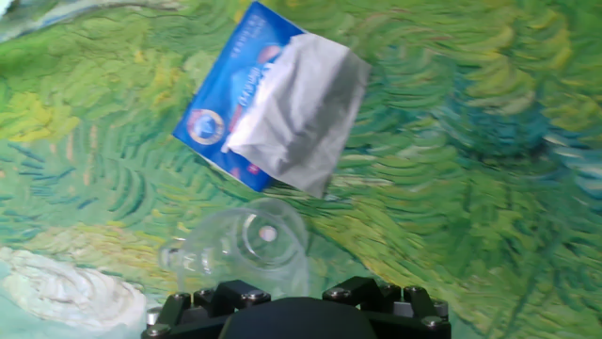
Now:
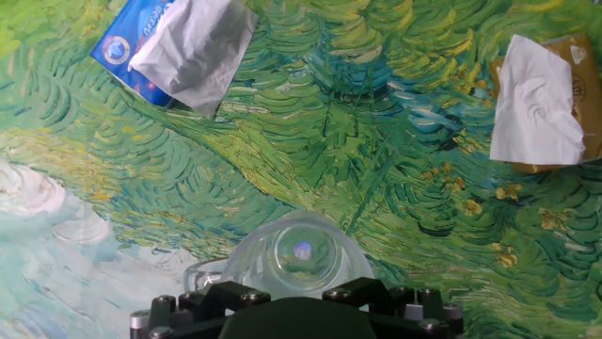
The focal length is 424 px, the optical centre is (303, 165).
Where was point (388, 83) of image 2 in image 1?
[546, 137]
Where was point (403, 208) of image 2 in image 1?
[577, 298]
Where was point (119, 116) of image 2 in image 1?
[207, 201]
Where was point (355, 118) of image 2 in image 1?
[506, 185]
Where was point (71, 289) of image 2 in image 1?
out of view
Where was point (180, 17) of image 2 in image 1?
[286, 81]
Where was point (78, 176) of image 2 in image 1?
[160, 279]
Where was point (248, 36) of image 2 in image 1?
[360, 91]
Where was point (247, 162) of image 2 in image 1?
[369, 249]
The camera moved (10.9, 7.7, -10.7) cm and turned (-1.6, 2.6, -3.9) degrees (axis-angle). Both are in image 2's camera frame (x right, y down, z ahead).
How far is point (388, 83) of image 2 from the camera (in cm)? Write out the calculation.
Match in image 1: (546, 137)
Lens distortion: small
Without the rotation = (546, 137) rotated by (1.6, -2.6, 3.9) degrees = (523, 142)
Parallax in x = 523 - 388 = 135 px
Pixels from centre = 523 - 303 = 220 px
Depth = (focal length * move right - pixels from centre * move ahead) / parallax = (424 * 10.9 - 220 * (-10.7)) / 135 = (4621.6 - (-2354)) / 135 = 6975.6 / 135 = 51.7 cm
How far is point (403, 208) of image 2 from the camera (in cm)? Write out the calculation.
Match in image 1: (577, 298)
Lens distortion: small
Without the rotation = (577, 298) rotated by (1.6, -2.6, 3.9) degrees = (539, 299)
Parallax in x = 539 - 403 = 136 px
Pixels from centre = 539 - 303 = 236 px
Depth = (focal length * move right - pixels from centre * move ahead) / parallax = (424 * 10.9 - 236 * (-10.7)) / 136 = (4621.6 - (-2525.2)) / 136 = 7146.8 / 136 = 52.6 cm
